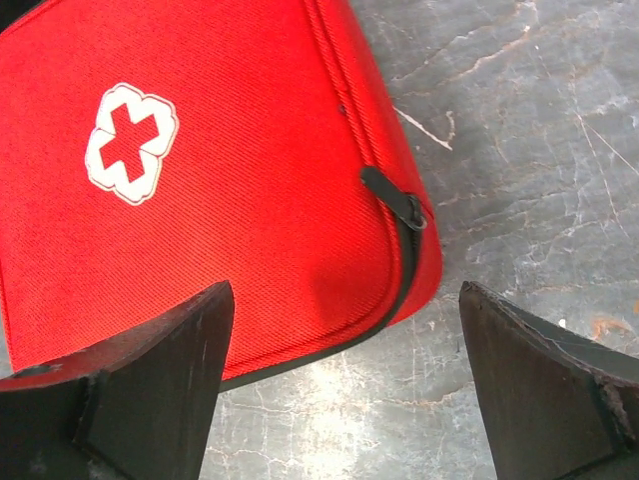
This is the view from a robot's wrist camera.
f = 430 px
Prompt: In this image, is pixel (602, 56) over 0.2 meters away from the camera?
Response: Yes.

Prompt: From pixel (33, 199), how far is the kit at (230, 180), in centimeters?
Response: Roughly 12.6 centimeters.

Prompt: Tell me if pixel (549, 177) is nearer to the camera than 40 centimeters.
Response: Yes.

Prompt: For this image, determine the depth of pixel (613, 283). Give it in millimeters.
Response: Roughly 223 millimeters.

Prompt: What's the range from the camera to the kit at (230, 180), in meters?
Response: Roughly 0.202 meters.

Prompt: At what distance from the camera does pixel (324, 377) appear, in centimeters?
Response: Roughly 28.0 centimeters.

